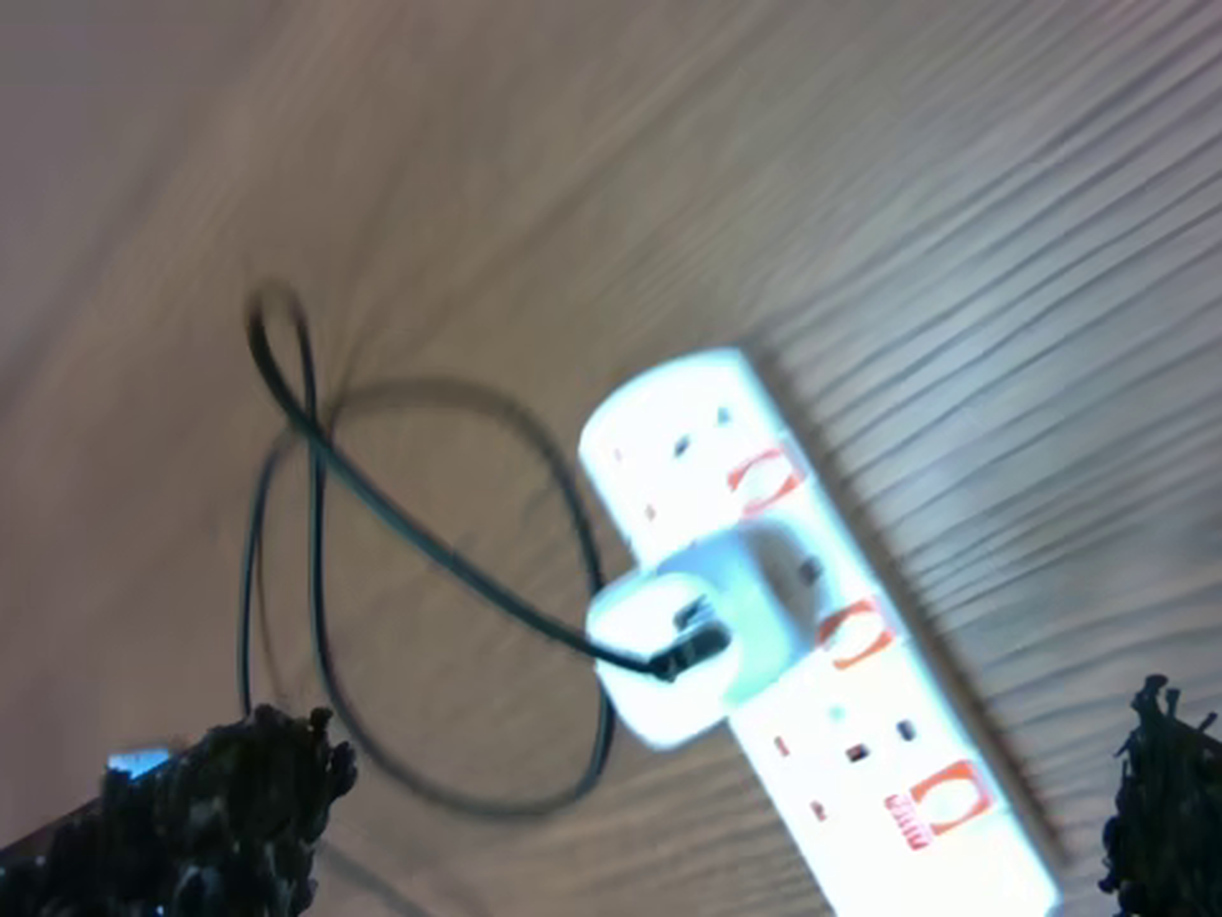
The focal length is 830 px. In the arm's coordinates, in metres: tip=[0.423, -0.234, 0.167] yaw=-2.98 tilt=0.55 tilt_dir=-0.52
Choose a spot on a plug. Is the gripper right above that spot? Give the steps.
Plug: at (701, 612)
Going straight down, the gripper lands at: (979, 521)
Offset right in the image ≈ -0.064 m
Offset up in the image ≈ -0.021 m
Image right, in the arm's axes = (cos(yaw), sin(yaw)) = (cos(-2.98), sin(-2.98)) = (-0.987, -0.161)
Image up, in the arm's axes = (-sin(yaw), cos(yaw)) = (0.161, -0.987)
Move = offset right × image right + offset up × image up = -0.064 × (-0.987, -0.161) + (-0.021) × (0.161, -0.987) = (0.060, 0.031) m
Target = tip + move = (0.423, -0.234) + (0.060, 0.031) = (0.483, -0.203) m
Distance to move = √(0.060² + 0.031²) = 0.068 m
Lined up (within 0.02 m)? 0.068 ≥ 0.02, so no
